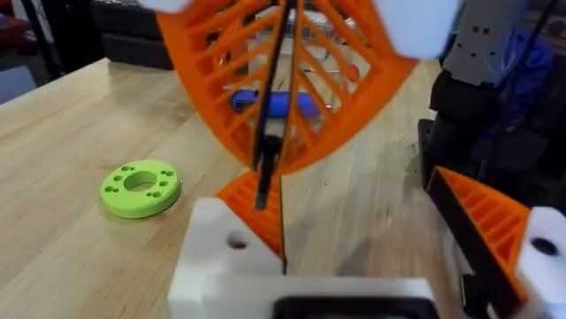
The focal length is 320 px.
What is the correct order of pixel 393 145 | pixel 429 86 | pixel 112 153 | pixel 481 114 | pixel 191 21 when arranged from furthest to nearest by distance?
pixel 429 86 → pixel 393 145 → pixel 112 153 → pixel 481 114 → pixel 191 21

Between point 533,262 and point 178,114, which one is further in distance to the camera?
point 178,114

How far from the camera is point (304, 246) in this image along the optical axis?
0.348 metres

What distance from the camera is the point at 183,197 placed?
15.67 inches

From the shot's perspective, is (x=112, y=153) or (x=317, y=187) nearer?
(x=317, y=187)

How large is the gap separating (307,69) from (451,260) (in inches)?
21.31

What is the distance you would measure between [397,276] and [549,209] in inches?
7.57

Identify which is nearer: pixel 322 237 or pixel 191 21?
pixel 191 21

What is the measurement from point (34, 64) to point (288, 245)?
3069mm

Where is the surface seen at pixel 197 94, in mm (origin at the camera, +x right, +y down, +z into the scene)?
(-33, -27, 128)

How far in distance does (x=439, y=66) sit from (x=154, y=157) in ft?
2.419

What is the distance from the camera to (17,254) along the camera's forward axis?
0.320 m

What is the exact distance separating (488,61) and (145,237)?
430 mm

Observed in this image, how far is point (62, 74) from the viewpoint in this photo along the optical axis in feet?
7.520

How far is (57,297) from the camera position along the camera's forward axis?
288mm

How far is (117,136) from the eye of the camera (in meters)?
0.496

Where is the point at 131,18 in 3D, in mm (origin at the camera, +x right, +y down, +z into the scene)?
(-305, -295, 658)

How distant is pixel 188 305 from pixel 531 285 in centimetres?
12.7

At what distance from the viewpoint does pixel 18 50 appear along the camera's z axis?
105.48 inches

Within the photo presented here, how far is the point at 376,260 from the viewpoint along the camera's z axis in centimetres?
33.8

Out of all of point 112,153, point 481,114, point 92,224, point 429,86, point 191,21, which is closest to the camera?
point 191,21

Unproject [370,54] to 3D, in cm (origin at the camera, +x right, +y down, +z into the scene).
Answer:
(3.1, -3.8, 11.3)

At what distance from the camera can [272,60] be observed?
119 mm
